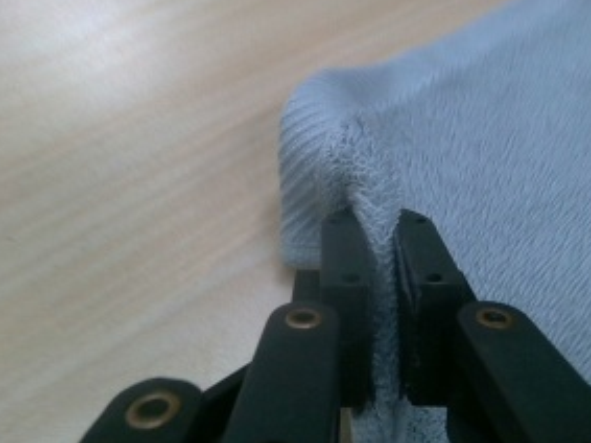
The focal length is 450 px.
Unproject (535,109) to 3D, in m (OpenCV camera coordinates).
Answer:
(0.088, -0.041, 0.159)

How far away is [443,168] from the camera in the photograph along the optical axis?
0.13m

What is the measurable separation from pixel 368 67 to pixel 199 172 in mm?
73

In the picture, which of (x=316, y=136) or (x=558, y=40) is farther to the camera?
(x=558, y=40)

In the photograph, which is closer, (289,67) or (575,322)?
(575,322)

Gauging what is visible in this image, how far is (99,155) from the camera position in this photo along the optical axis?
0.13 metres

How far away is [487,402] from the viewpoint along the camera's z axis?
0.187 feet

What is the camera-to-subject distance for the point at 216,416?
0.207ft

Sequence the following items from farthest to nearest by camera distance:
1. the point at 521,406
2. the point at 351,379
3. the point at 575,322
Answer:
1. the point at 575,322
2. the point at 351,379
3. the point at 521,406

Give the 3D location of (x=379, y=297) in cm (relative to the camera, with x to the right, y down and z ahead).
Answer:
(1.7, 1.5, 9.0)

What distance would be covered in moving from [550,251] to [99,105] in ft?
0.45

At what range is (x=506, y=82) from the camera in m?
0.17

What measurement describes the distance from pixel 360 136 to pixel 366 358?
0.172ft

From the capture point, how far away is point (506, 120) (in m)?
0.15

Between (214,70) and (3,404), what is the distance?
112mm

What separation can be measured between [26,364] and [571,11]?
0.24m

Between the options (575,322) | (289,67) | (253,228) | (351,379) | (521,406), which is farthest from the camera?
(289,67)

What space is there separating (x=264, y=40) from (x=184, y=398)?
14.1cm

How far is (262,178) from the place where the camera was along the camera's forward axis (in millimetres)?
135

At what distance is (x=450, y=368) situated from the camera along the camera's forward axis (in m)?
0.08

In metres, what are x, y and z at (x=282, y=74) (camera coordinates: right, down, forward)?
(-0.004, -0.052, 0.160)

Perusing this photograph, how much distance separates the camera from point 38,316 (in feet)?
0.35

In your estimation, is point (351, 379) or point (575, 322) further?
point (575, 322)
